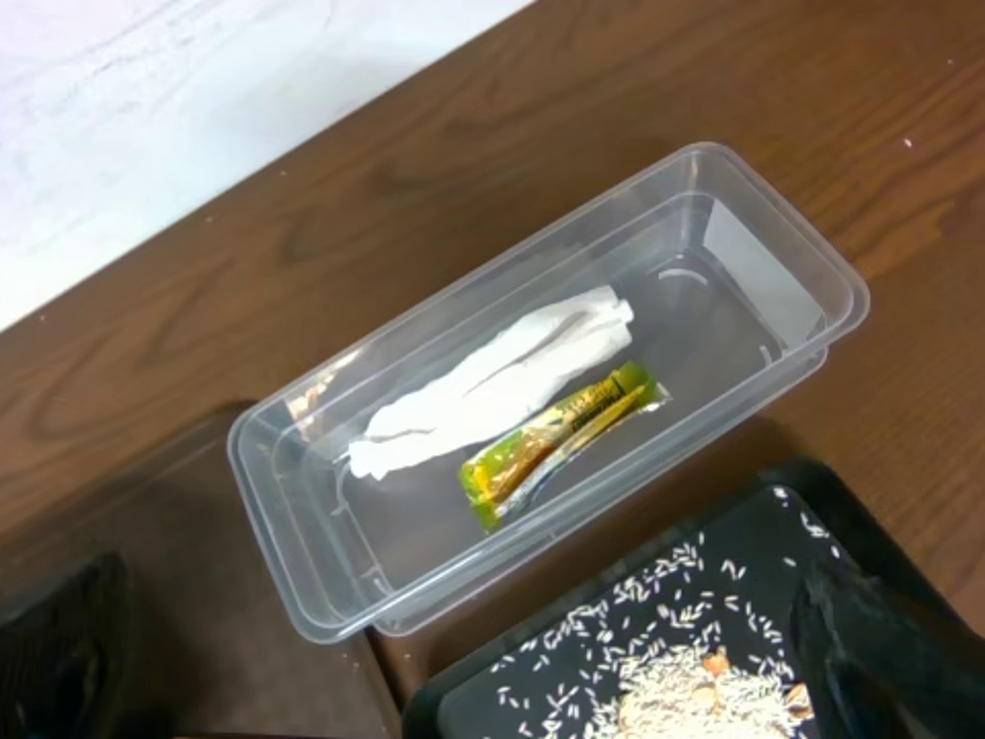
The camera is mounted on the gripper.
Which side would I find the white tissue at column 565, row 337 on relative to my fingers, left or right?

Right.

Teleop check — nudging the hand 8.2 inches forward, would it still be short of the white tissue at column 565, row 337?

Yes.

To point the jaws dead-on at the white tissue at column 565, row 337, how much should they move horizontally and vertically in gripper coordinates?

2.6 inches to the right, 3.3 inches down.

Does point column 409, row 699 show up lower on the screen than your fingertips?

Yes.

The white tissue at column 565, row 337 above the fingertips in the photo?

Yes.

